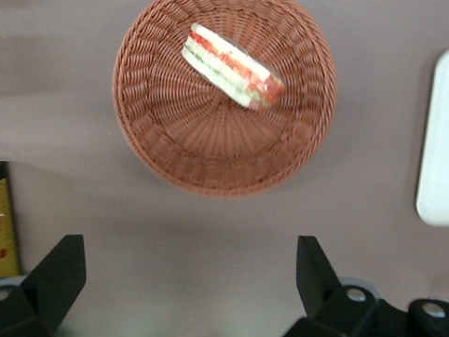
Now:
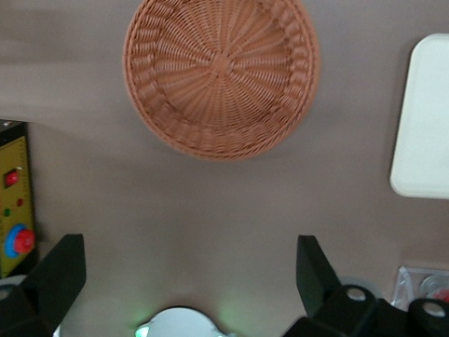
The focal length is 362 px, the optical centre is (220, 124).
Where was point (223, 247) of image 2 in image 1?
[233, 287]
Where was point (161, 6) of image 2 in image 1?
[154, 28]
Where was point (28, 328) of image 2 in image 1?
on the gripper
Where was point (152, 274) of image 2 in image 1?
[156, 320]
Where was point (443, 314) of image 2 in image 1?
on the gripper
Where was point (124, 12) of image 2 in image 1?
[112, 35]
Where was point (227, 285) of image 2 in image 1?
[240, 328]
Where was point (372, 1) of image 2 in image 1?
[389, 12]
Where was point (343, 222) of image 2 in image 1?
[365, 254]
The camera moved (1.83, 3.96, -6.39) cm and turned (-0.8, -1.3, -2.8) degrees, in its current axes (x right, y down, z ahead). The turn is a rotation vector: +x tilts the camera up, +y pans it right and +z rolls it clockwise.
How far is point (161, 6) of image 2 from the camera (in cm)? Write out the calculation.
Match in image 1: (154, 28)
Lens distortion: small
Without the rotation = (154, 28) rotated by (0.8, 1.3, 2.8) degrees = (167, 20)
Shift in y = 20 - 6 = 14 px
Pixels from centre = 20 - 124 = -104 px
Depth = (focal length * move down - pixels from centre * move ahead) / shift = (362 * 3.96 - (-104) * (-6.39)) / 14 = (1433.52 - 664.56) / 14 = 768.96 / 14 = 54.9 cm
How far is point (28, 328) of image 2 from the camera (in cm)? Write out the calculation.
Match in image 1: it moves with the camera, so can't triangulate
Depth by eye: about 8.6 cm
